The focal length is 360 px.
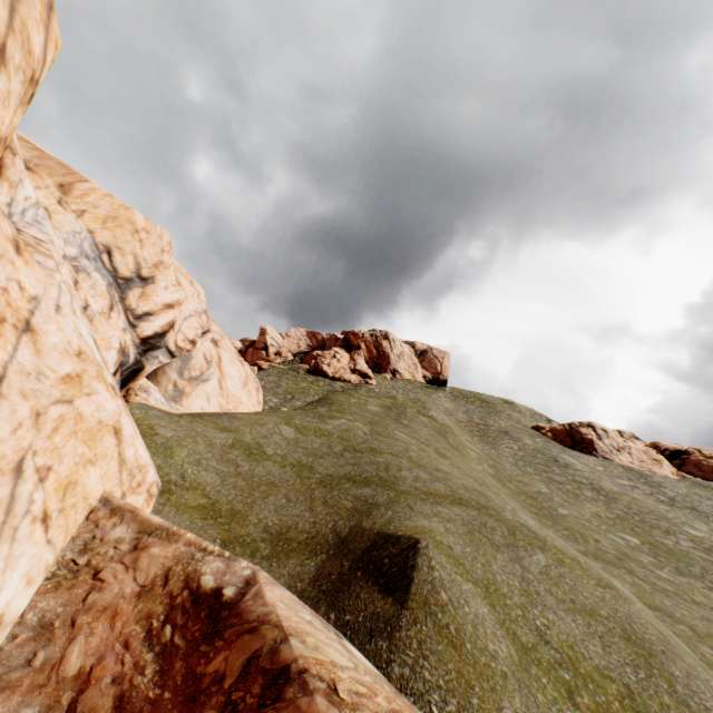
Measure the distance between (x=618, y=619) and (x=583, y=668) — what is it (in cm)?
208

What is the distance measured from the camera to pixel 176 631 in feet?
15.1

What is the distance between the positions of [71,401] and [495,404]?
73392 mm

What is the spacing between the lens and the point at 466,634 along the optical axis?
5.42 metres

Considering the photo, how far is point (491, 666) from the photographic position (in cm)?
513

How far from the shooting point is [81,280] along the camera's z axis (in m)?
10.2

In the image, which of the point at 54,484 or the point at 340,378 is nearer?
the point at 54,484

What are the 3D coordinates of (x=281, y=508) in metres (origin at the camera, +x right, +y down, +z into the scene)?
(-2.02, 4.08, 9.57)

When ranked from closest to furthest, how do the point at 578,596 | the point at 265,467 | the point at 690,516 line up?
1. the point at 578,596
2. the point at 265,467
3. the point at 690,516

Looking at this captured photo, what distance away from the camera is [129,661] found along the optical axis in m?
4.25

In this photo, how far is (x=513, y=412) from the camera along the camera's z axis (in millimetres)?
67250

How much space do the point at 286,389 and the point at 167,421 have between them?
130 ft

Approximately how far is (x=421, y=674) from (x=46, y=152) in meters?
17.6

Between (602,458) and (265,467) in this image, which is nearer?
(265,467)

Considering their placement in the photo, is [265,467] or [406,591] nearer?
[406,591]

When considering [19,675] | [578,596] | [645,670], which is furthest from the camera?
[578,596]

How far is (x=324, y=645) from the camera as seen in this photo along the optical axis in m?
4.20

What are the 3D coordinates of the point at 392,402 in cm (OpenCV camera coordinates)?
(308, 394, 3034)

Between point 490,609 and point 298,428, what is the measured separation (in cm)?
1091

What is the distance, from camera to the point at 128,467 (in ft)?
24.4

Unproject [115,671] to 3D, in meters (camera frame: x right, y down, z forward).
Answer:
(-2.80, 3.66, 4.14)

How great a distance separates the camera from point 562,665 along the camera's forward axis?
232 inches

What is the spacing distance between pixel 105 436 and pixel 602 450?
5719 centimetres
